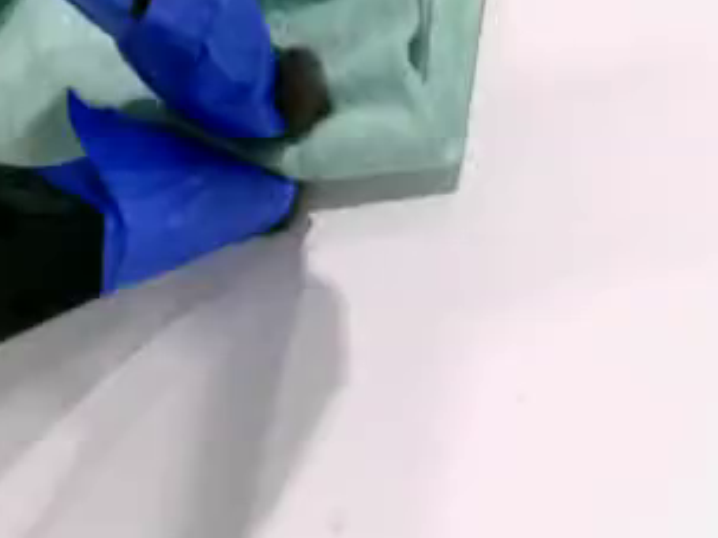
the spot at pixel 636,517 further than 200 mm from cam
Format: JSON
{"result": false}

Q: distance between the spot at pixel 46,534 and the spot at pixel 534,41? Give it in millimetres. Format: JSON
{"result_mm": 97}

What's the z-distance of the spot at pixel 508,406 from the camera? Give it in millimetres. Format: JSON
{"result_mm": 121}

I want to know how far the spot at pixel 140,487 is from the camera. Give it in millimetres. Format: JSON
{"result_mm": 138}

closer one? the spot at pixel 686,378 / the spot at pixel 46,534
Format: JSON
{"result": "spot at pixel 686,378"}

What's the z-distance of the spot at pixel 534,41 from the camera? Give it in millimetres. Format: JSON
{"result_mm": 129}

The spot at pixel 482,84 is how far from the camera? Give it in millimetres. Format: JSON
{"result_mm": 131}

